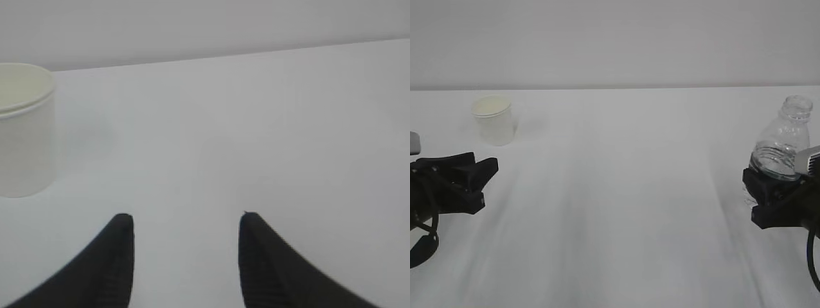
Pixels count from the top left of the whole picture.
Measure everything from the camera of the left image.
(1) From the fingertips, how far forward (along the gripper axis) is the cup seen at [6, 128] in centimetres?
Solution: 12.1 centimeters
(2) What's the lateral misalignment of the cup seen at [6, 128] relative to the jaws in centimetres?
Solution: left 11.7 centimeters
